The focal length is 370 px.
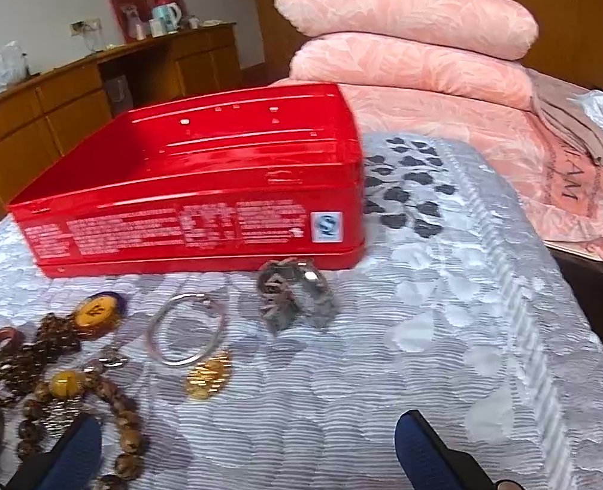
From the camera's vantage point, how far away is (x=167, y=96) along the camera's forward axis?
2.189m

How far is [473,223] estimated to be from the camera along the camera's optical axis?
10.21 inches

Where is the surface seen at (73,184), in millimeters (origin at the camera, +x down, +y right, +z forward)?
(-63, -203, 288)

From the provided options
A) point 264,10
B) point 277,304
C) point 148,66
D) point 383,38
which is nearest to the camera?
point 277,304

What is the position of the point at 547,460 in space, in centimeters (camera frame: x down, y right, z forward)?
(8.4, 11.2, 11.3)

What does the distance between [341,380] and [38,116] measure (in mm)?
1765

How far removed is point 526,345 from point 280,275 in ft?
0.463

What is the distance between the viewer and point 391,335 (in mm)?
179

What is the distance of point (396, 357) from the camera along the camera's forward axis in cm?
16.7

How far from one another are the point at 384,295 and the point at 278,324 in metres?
0.063

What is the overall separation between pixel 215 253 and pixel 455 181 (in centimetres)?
22.7

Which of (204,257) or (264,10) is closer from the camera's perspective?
(204,257)

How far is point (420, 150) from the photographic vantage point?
0.377 m

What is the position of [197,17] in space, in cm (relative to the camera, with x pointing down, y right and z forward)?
(-211.7, -82.5, 279.4)

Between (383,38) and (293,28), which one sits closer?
(383,38)

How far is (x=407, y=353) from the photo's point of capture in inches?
6.65

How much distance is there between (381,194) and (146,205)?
183 millimetres

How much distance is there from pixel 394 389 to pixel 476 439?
4.5cm

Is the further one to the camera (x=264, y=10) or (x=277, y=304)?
(x=264, y=10)

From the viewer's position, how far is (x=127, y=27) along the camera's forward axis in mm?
2105

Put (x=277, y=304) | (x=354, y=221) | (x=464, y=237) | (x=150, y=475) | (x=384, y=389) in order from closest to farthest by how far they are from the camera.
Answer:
1. (x=150, y=475)
2. (x=384, y=389)
3. (x=277, y=304)
4. (x=354, y=221)
5. (x=464, y=237)

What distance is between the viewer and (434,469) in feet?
0.252

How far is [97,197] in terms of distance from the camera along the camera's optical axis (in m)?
0.197
